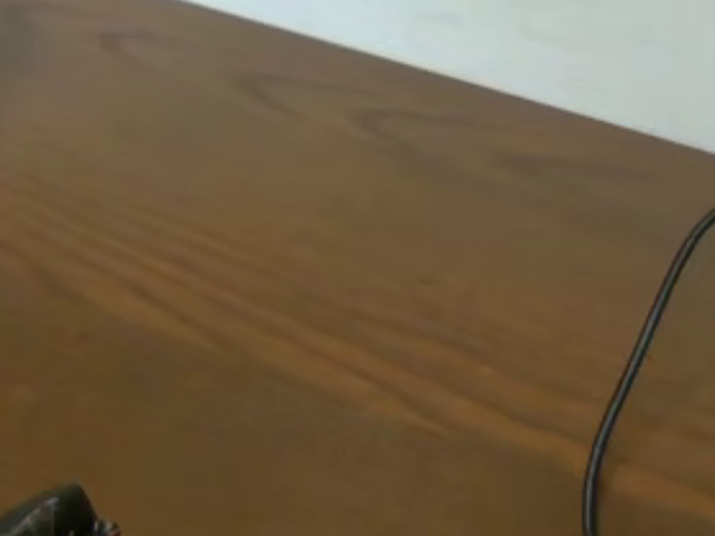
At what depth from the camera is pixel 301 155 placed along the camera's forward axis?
508 millimetres

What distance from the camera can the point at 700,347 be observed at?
15.04 inches

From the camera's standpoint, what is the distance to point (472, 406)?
1.130ft

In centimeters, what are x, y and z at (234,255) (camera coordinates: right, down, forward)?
(-5.7, -0.7, 42.3)

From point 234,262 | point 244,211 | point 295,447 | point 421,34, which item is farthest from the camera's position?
point 421,34

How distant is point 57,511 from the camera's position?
9.1 cm

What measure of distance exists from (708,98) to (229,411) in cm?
41.0

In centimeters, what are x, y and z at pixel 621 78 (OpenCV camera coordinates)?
(19.1, -13.8, 57.7)

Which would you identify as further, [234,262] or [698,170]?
[698,170]

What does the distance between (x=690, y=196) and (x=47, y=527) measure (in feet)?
1.593

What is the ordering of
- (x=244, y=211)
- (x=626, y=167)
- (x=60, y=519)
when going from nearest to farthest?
(x=60, y=519) < (x=244, y=211) < (x=626, y=167)

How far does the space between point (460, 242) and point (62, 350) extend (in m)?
0.197

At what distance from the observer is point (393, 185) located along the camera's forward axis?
0.488 m

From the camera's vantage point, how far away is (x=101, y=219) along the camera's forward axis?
44.1 centimetres

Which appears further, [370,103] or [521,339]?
[370,103]

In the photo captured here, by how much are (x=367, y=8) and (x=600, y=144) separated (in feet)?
0.681

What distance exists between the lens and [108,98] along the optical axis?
0.547 metres

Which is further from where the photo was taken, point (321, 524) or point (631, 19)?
point (631, 19)

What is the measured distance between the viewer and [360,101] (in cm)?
57.7

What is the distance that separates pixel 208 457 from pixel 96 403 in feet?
0.170

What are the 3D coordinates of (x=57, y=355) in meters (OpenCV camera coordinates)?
(-0.117, 0.035, 0.359)

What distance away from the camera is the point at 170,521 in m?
0.295

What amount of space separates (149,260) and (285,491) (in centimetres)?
15.4
